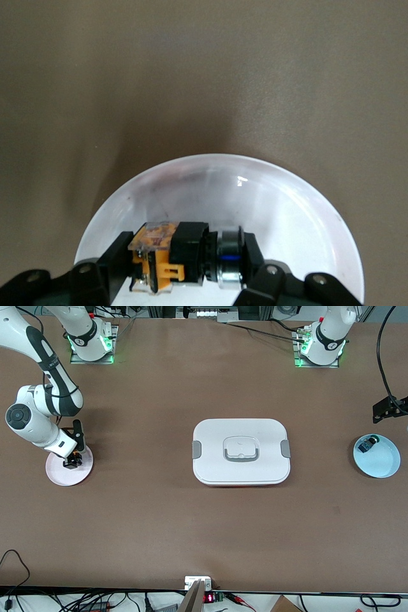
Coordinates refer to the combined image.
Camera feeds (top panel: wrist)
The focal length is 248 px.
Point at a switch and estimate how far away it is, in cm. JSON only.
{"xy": [182, 256], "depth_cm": 12.6}
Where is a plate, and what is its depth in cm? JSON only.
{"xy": [287, 211], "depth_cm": 16.1}
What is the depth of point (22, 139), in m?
0.164
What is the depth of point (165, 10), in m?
0.152
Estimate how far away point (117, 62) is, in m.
0.156
